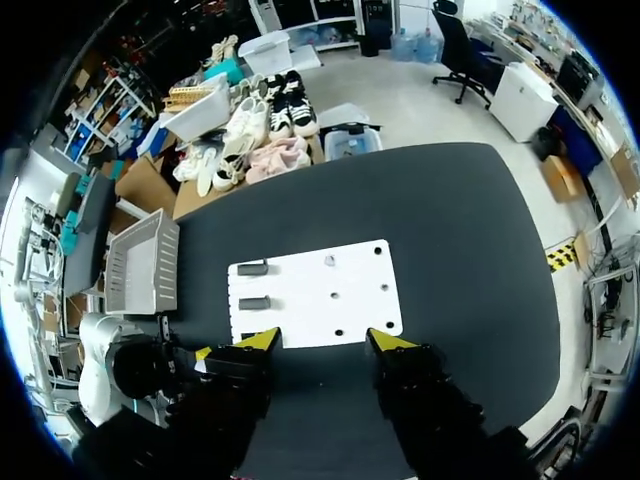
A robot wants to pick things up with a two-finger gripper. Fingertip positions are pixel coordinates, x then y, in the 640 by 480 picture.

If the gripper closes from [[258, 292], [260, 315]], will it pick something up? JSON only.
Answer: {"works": true}

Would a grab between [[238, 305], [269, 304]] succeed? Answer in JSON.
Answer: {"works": false, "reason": "finger_hits_object"}

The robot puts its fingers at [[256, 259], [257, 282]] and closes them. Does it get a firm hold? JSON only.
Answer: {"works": true}

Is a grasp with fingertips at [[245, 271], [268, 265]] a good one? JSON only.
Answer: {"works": false, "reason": "too_narrow"}

